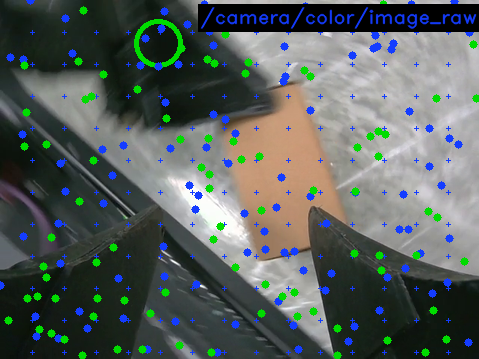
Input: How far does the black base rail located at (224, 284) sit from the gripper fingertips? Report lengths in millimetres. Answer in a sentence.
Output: The distance separating the black base rail located at (224, 284) from the fingertips is 185 millimetres.
